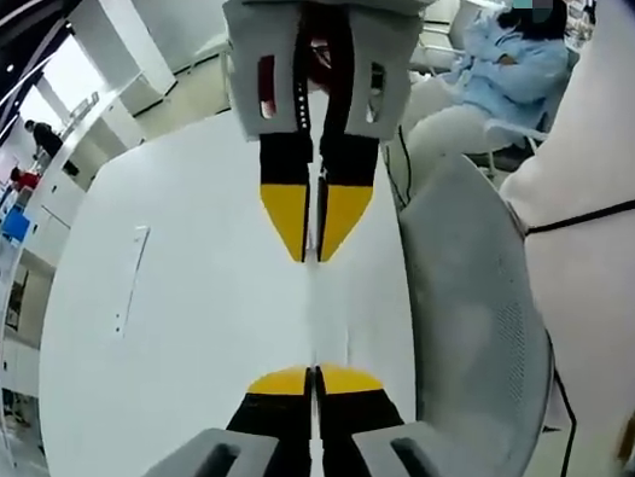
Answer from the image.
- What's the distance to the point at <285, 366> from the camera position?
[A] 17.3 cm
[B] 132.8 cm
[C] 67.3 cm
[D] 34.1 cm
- D
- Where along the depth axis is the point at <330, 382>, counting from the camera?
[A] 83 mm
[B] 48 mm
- A
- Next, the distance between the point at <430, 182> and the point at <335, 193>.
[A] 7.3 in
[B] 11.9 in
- B
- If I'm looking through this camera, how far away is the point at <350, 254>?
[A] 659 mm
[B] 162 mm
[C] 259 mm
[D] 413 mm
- D
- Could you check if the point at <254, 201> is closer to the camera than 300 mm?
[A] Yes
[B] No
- B
